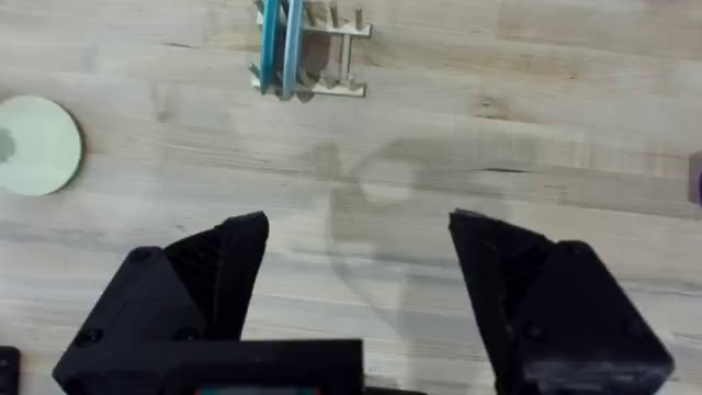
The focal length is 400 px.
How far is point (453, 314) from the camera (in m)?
0.479
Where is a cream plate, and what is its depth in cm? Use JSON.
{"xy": [40, 145], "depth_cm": 47.0}
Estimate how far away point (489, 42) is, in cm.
46.3
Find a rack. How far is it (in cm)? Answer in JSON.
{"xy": [333, 49], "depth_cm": 46.3}
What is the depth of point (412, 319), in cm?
48.0
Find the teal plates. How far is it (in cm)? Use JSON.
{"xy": [268, 46], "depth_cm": 36.6}
